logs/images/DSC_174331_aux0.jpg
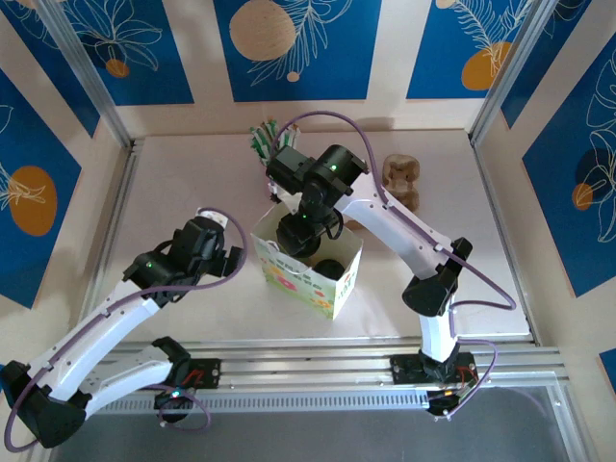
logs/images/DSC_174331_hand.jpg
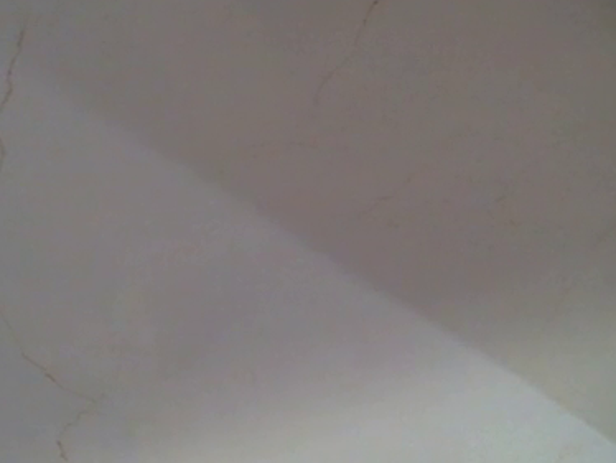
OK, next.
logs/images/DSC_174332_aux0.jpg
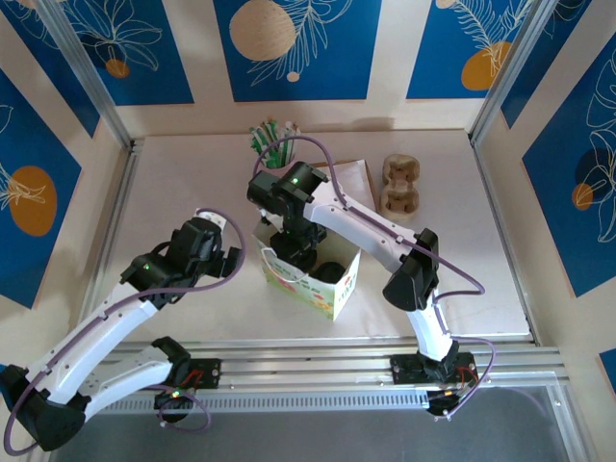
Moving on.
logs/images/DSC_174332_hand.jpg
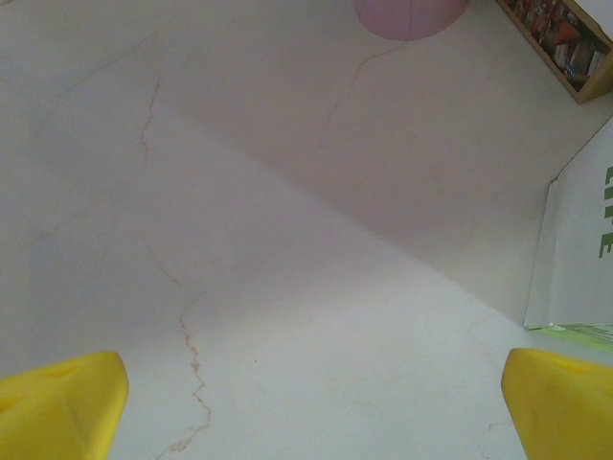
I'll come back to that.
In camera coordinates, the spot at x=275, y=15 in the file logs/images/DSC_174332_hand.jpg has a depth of 15.0 inches.
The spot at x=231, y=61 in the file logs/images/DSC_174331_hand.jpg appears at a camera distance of 13.9 inches.
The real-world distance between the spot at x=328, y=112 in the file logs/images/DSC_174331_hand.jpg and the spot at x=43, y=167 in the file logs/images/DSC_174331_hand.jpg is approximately 6.2 inches.
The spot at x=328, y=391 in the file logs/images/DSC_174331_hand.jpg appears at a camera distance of 11.0 inches.
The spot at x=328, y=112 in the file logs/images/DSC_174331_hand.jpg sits 13.1 inches from the camera.
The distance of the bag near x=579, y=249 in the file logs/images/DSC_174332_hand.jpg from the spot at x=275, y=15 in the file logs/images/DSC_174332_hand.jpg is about 13.5 inches.
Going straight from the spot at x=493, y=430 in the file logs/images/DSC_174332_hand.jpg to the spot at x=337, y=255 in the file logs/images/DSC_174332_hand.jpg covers 6.1 inches.
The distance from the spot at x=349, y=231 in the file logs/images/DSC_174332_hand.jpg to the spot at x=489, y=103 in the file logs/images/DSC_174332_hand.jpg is 6.1 inches.
